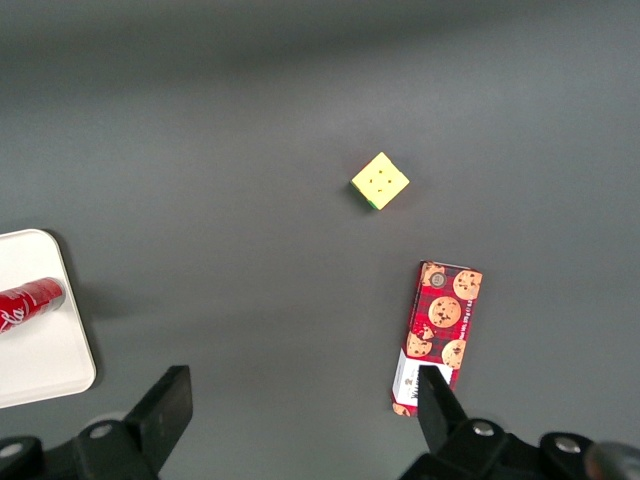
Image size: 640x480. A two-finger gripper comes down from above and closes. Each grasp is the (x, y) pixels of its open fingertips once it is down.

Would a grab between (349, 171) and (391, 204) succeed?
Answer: Yes

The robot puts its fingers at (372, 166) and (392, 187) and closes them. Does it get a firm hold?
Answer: No

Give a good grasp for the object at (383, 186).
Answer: [[357, 201], [397, 162]]

